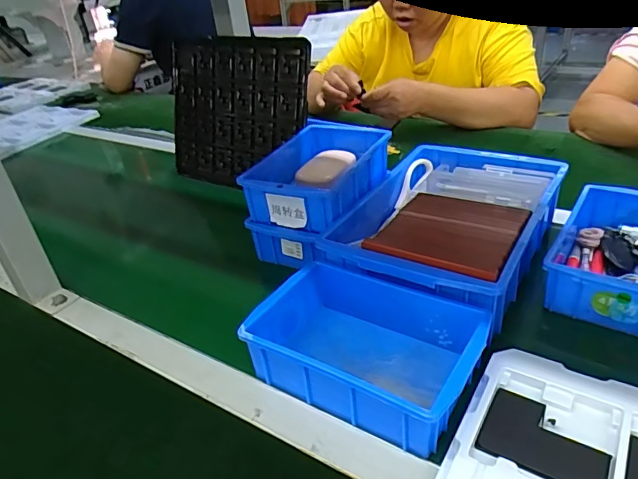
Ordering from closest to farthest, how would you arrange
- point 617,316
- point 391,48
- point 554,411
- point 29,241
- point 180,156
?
point 554,411 → point 617,316 → point 29,241 → point 180,156 → point 391,48

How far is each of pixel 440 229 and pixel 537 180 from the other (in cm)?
15.7

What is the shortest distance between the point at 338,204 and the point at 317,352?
0.598 ft

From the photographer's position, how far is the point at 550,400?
418mm

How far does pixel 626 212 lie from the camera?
2.016ft

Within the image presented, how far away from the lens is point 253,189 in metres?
0.626

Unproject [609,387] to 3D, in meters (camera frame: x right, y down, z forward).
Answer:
(0.246, 0.126, 0.416)

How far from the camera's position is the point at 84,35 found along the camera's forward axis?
7.601 ft

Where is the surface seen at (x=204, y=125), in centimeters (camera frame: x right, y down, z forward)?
(-21.9, -21.8, 93.5)

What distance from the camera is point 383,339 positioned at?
0.513 metres

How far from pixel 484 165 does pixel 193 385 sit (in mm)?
476

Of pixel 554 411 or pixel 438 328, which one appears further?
pixel 438 328

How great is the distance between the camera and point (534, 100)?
100.8 centimetres

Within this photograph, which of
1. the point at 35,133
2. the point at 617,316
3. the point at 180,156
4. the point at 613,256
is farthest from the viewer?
the point at 35,133

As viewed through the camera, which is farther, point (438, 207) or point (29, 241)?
point (29, 241)

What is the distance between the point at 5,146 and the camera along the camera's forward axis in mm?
1335

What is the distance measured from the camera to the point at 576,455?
41.3 centimetres

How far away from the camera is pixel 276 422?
44.0 centimetres

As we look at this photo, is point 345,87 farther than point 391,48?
No

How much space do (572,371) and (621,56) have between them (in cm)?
75.8

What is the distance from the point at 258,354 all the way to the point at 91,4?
7.924ft

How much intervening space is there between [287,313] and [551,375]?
10.09 inches

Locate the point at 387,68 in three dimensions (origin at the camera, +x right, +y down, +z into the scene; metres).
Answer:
(0.170, -0.429, 1.228)
